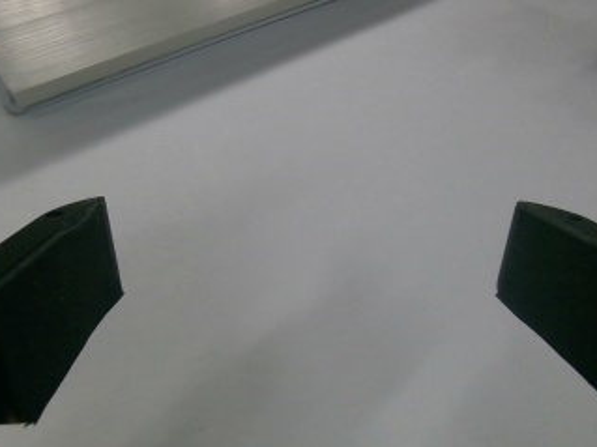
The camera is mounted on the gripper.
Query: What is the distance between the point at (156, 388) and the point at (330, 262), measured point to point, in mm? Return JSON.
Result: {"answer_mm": 84}
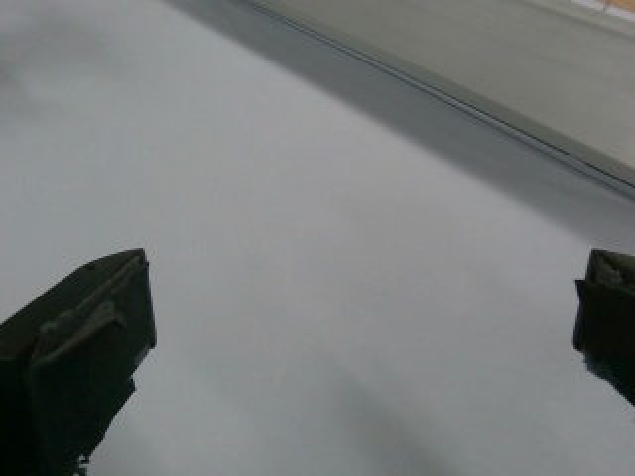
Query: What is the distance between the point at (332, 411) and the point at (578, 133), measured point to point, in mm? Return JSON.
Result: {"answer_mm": 192}
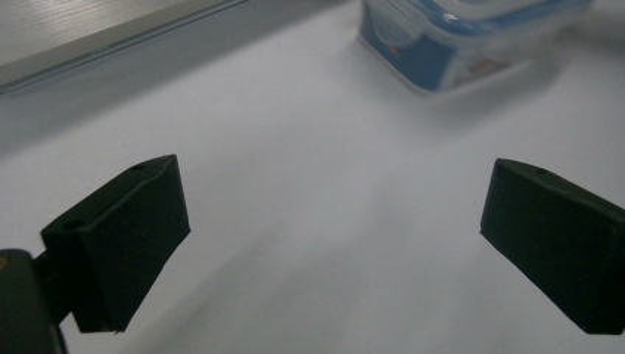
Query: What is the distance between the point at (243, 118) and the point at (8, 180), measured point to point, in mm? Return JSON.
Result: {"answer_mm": 105}
